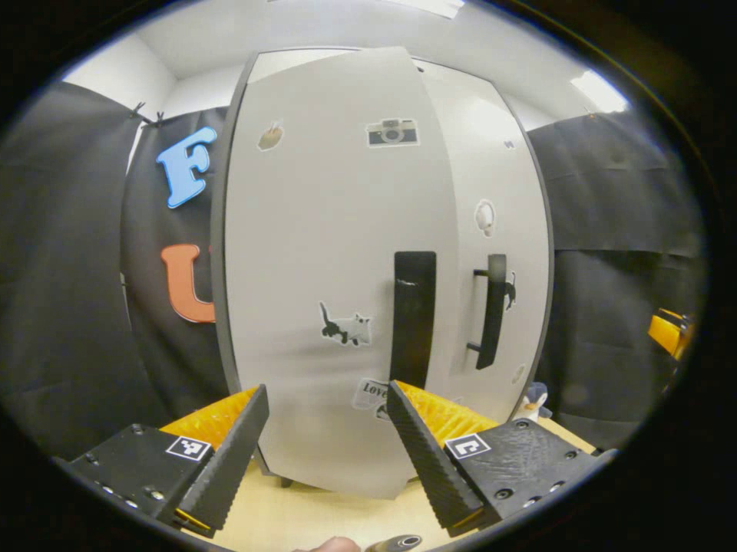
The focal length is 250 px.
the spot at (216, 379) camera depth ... 75.6 cm
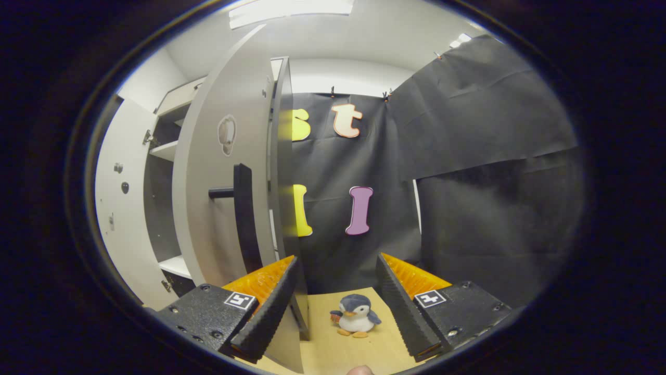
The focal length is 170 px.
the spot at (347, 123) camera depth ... 95.9 cm
